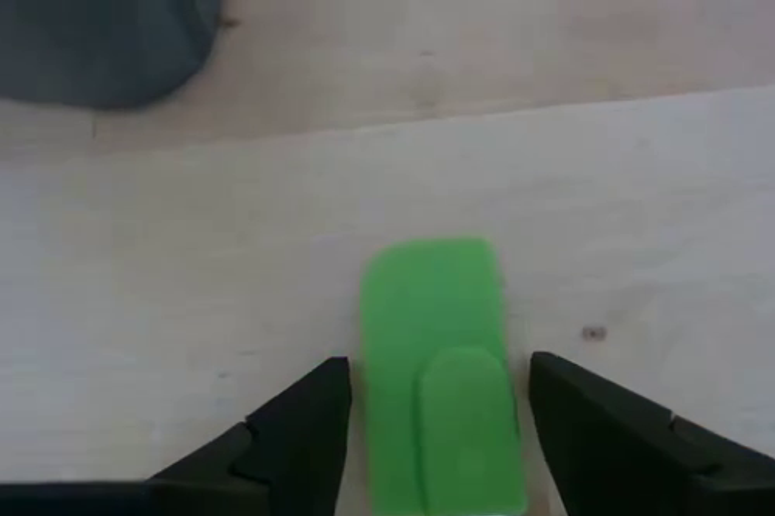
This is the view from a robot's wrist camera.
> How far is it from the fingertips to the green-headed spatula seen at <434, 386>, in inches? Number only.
0.3
